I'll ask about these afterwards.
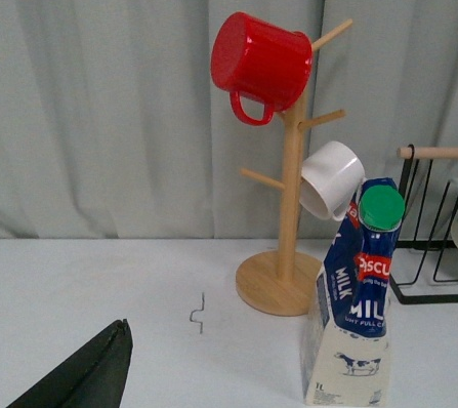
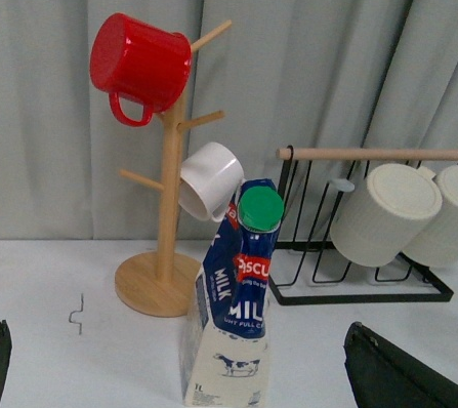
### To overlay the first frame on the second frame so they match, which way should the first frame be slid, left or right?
left

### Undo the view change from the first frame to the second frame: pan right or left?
left

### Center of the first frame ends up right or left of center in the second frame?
left

